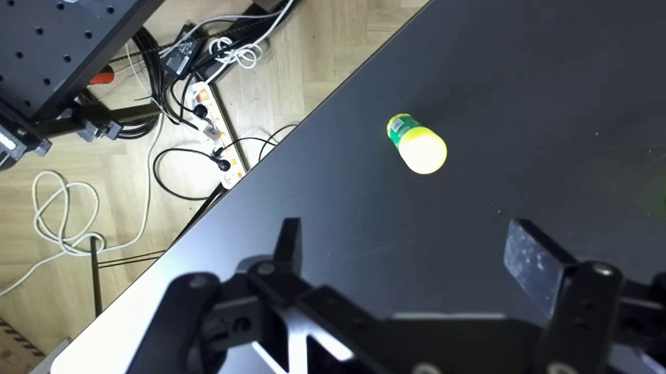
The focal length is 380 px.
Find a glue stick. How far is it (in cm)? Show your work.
Location: (416, 143)
Edge pixels: (403, 159), (427, 128)
Span in pixels = √((427 - 403)² + (159 - 128)²) = 39 px
Physical span ≈ 3.0 cm
Distance = focal length × physical span / span in pixels = 380 × 3.0 / 39 = 29.2 cm
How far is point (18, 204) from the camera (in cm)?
123.4
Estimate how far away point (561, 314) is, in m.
0.089
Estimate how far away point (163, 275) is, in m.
0.448
